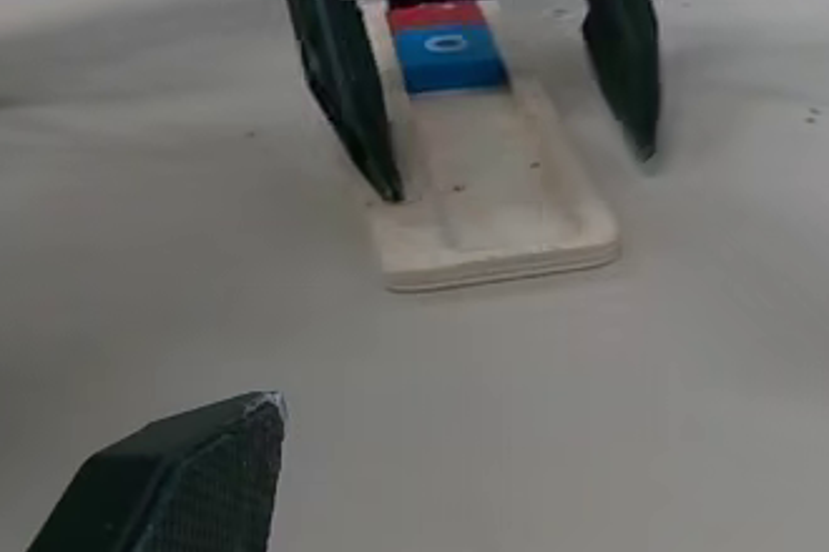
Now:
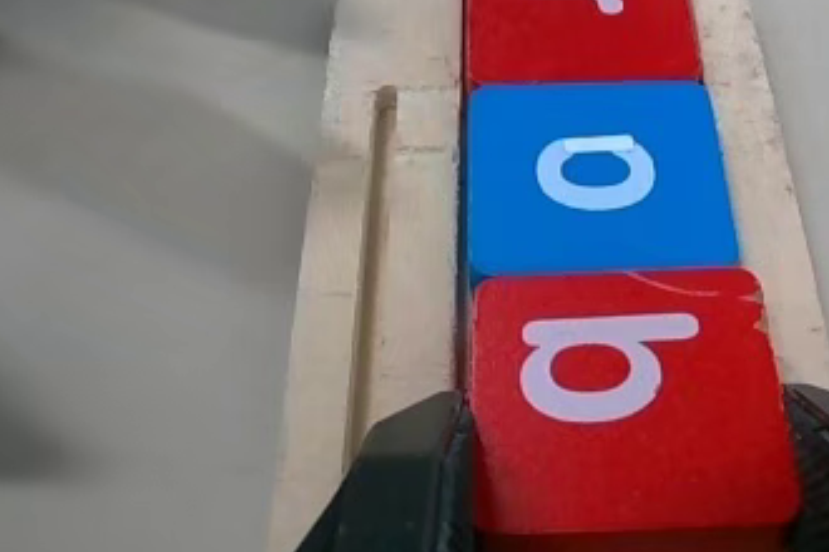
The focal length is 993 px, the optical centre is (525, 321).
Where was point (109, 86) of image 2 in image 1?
[260, 249]
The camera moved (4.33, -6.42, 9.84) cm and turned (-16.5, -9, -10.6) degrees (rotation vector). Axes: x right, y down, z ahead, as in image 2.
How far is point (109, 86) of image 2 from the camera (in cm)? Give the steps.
In image 1: (260, 249)
Lens distortion: small
With the camera's turn undone = (260, 249) rotated by (16.5, 9, 10.6) degrees = (455, -82)
Shift in x = 455 - 109 = 346 px
Pixels from centre = 455 - 525 = -70 px
Depth = (focal length * move right - pixels from centre * move ahead) / shift = (993 * 4.33 - (-70) * 9.84) / 346 = (4299.69 - (-688.8)) / 346 = 4988.49 / 346 = 14.4 cm
